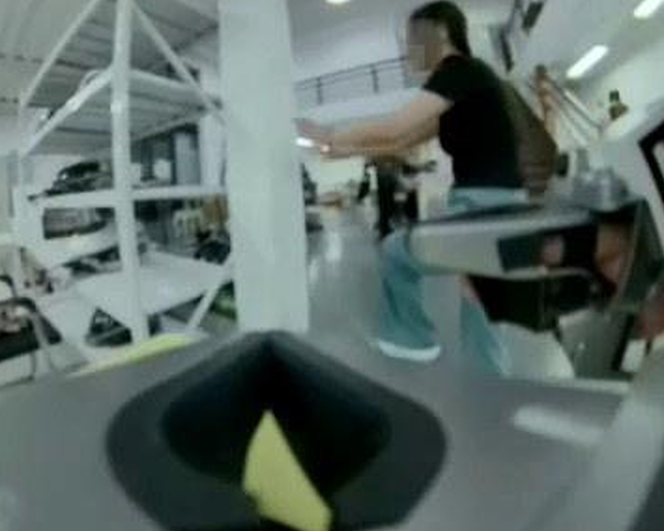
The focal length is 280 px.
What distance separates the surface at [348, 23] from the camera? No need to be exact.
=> 5.2 metres.
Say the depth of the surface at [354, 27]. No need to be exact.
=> 5.2 metres.
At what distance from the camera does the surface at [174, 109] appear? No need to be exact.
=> 1.1 metres.
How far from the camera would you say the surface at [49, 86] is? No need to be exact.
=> 1.0 metres.
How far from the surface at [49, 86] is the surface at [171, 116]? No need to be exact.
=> 1.1 metres.
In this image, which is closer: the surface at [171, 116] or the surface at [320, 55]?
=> The surface at [171, 116].
